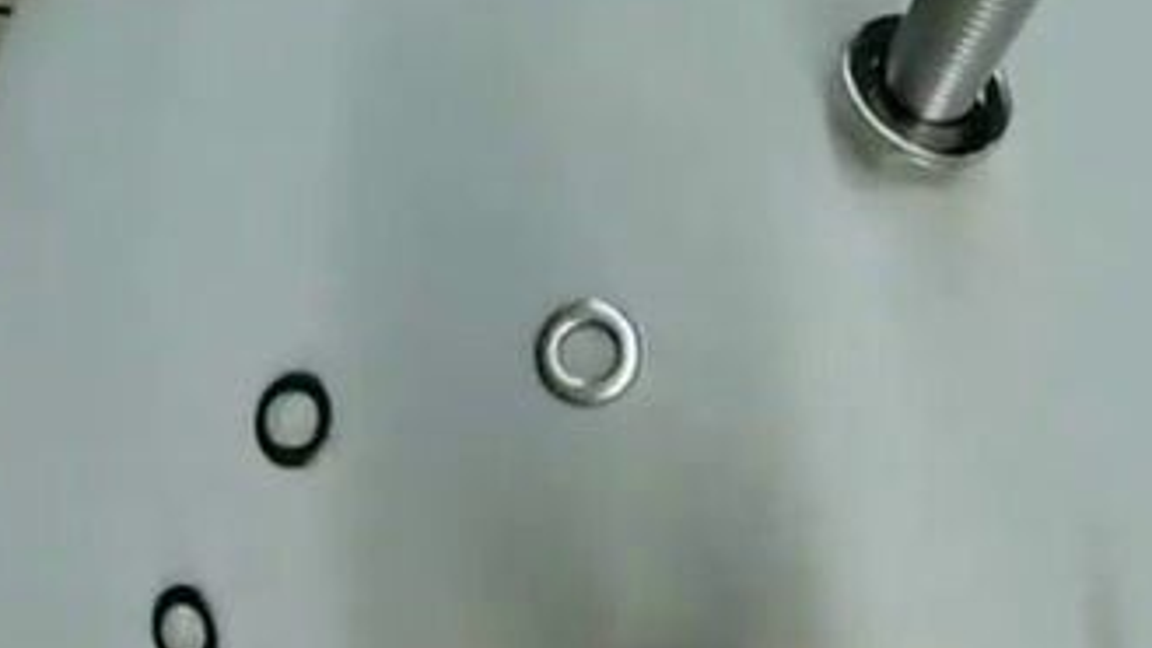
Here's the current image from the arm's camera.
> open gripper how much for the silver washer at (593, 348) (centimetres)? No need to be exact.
2 cm
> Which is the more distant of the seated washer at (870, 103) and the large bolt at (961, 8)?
the seated washer
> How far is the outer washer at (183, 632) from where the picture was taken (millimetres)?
126 mm
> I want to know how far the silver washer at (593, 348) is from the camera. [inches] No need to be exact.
5 in
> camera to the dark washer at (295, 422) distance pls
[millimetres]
135 mm
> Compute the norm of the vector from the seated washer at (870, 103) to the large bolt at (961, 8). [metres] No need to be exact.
0.03 m
